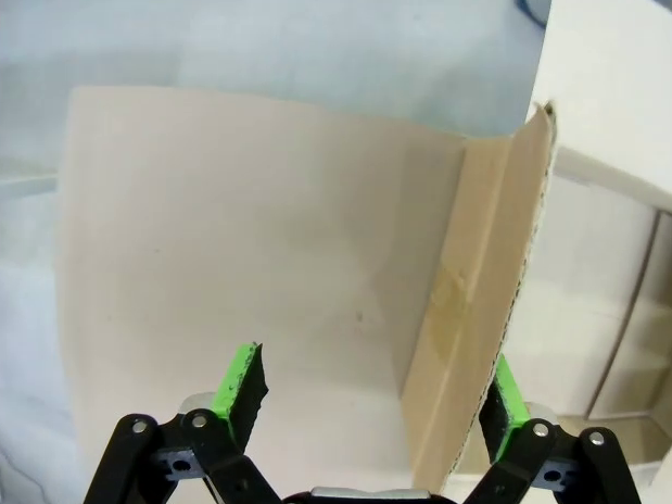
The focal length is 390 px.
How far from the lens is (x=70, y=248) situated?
34.0cm

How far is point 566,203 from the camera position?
1.023 feet

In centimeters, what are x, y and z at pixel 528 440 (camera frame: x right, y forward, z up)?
(5.2, 8.9, -5.1)

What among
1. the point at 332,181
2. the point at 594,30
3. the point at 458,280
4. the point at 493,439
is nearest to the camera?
the point at 493,439

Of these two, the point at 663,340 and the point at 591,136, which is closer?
the point at 591,136

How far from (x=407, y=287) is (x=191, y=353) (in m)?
0.21

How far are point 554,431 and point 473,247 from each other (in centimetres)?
15.3

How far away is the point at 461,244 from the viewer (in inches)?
10.44

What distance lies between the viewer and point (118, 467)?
0.08 metres

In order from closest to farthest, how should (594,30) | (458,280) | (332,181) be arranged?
(594,30)
(458,280)
(332,181)

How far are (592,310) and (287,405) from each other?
1.049 ft

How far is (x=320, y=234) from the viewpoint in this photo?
1.080 feet

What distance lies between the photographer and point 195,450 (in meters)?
0.09

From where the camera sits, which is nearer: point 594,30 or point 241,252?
point 594,30

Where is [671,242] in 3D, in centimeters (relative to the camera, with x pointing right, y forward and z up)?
(35.5, 30.8, 1.2)

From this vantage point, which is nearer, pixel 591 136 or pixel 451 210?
pixel 591 136

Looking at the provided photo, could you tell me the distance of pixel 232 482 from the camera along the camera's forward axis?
75 mm

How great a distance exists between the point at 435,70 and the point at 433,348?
251mm

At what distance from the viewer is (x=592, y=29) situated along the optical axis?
0.17 metres

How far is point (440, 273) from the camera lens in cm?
31.8

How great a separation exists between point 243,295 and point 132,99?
0.21 meters

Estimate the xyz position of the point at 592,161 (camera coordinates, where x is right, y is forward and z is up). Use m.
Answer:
(0.156, 0.201, 0.056)

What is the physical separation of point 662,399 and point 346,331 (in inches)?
16.22
